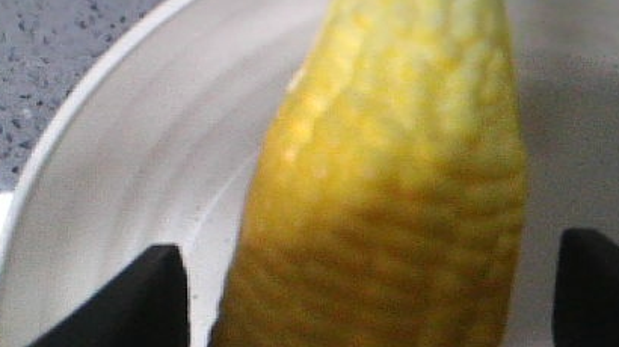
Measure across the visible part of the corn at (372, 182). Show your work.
Real size ≈ 3.8 cm
Endpoints: (260, 159), (521, 213)
Size in pixels = √((521 − 260)² + (213 − 159)²) = 267 px
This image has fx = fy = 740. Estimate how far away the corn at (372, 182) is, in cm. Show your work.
Depth = focal length × real size / size in pixels = 740 × 3.8 / 267 = 10.5 cm
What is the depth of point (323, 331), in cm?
10.0
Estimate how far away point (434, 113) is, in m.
0.099
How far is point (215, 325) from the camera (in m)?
0.112
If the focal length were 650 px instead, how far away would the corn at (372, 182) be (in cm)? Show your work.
Depth = focal length × real size / size in pixels = 650 × 3.8 / 267 = 9.3 cm
